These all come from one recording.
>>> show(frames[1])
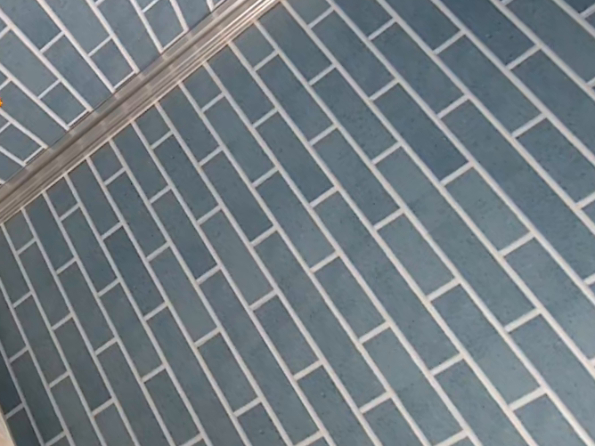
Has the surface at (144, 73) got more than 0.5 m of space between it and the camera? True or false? True
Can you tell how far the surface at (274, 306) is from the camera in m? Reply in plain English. In camera coordinates, the surface at (274, 306) has a depth of 0.735 m.
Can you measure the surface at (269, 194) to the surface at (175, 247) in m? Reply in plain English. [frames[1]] Between the surface at (269, 194) and the surface at (175, 247), the distance is 0.131 m.
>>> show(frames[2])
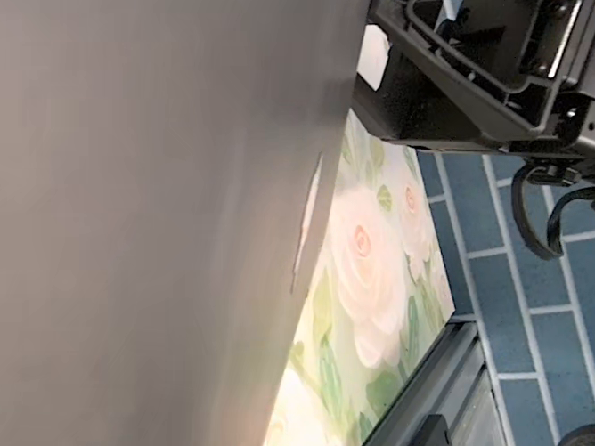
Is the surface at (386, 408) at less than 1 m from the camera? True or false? True
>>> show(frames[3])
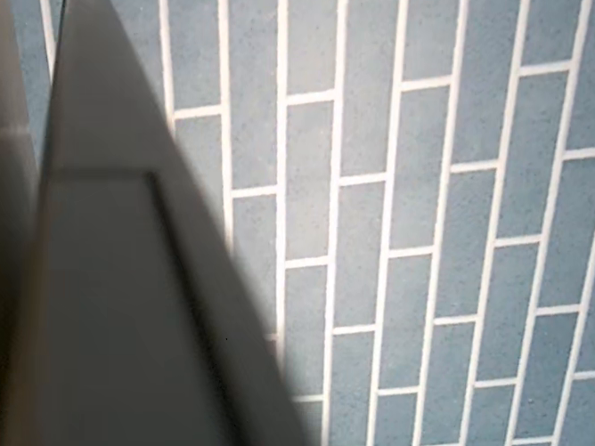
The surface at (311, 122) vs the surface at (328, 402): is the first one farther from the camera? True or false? False
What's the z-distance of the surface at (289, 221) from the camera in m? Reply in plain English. Seen from the camera, the surface at (289, 221) lies at a depth of 0.481 m.
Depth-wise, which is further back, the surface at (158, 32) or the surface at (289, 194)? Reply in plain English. Seen from the camera, of the surface at (158, 32) and the surface at (289, 194) the further one is the surface at (289, 194).
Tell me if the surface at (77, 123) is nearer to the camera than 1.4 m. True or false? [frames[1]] True
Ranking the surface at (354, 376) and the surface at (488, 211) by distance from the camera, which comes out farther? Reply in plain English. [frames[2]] Of the surface at (354, 376) and the surface at (488, 211), the more distant from the viewpoint is the surface at (488, 211).
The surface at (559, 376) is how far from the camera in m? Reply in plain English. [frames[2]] The surface at (559, 376) lies at roughly 0.712 m from the camera.
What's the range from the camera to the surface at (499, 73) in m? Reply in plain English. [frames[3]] By my estimate, the surface at (499, 73) is 0.487 m from the camera.
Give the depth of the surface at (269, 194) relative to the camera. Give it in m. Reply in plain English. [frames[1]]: The depth at the surface at (269, 194) is 0.760 m.
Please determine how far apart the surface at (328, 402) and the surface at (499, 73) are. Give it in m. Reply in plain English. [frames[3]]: Measured point to point, the surface at (328, 402) and the surface at (499, 73) are 0.272 m apart.
